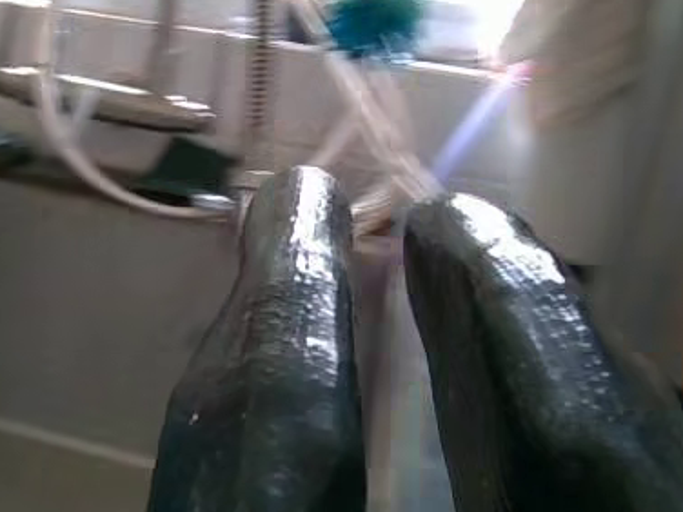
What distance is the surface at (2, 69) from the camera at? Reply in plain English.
From the look of it, the surface at (2, 69) is 56.1 cm from the camera.
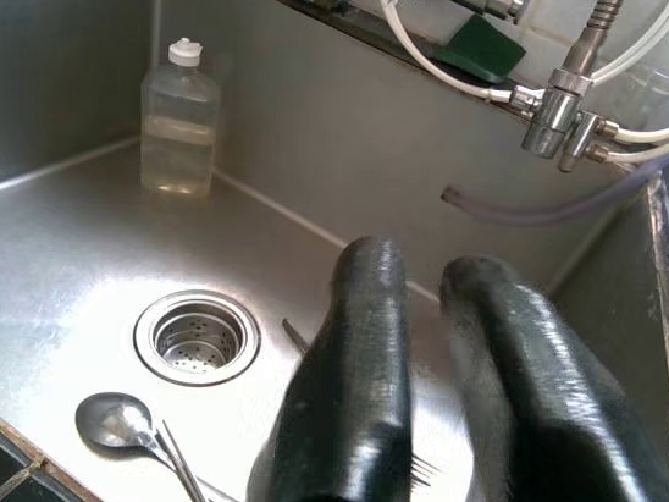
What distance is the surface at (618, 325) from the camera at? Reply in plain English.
From the look of it, the surface at (618, 325) is 28.0 cm from the camera.
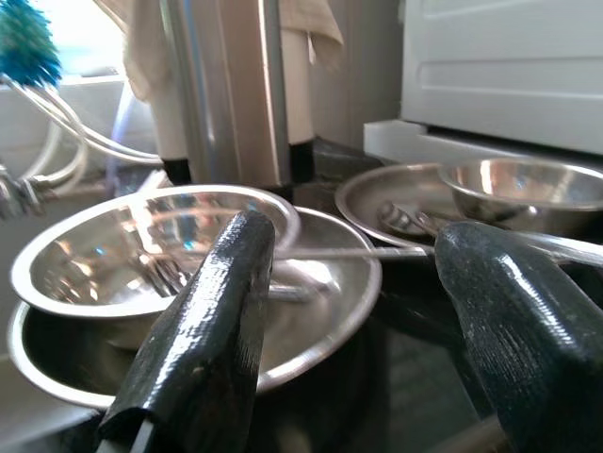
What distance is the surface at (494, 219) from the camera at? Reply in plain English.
From the look of it, the surface at (494, 219) is 27.1 cm from the camera.
